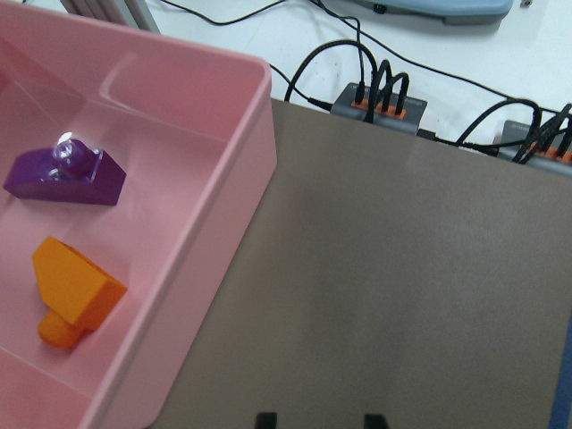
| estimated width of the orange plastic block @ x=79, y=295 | 5.6 centimeters |
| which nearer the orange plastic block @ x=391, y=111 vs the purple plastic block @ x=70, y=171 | the purple plastic block |
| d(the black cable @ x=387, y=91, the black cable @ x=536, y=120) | 14.0 centimeters |
